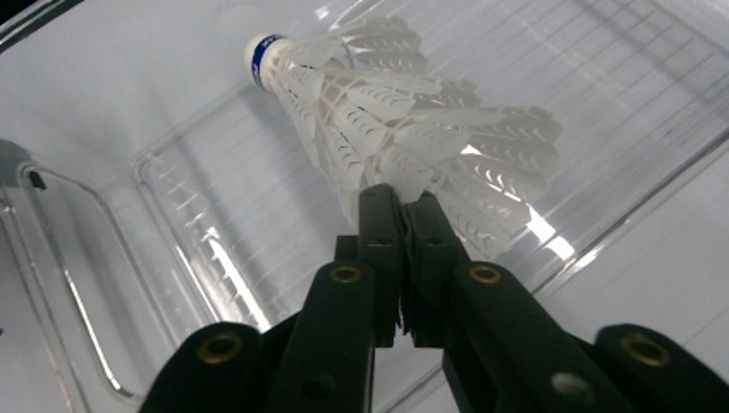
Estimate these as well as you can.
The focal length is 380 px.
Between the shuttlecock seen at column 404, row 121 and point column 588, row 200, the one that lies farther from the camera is point column 588, row 200.
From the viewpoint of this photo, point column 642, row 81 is 6.4 inches away.
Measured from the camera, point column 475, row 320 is 2.5 inches away.
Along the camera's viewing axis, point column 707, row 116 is 6.1 inches out.
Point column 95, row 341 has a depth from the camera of 6.6 inches.
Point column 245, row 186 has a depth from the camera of 7.0 inches.
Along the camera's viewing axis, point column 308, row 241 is 6.5 inches out.
